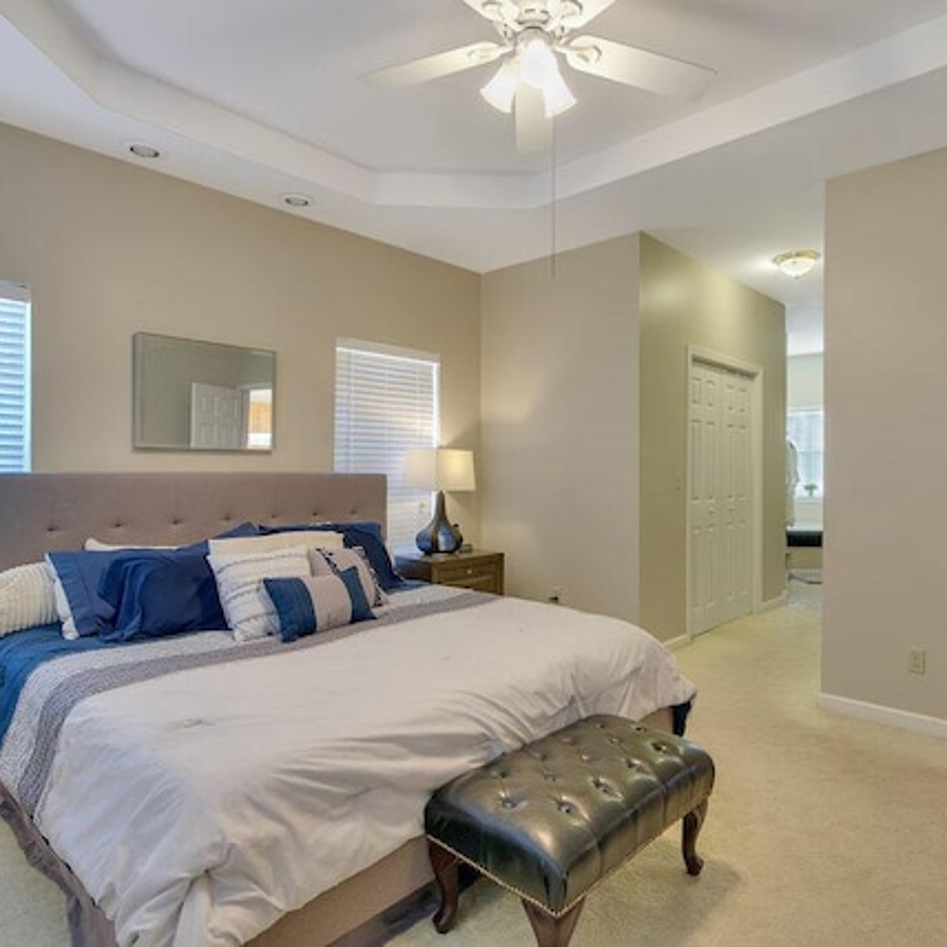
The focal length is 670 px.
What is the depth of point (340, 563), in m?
3.008
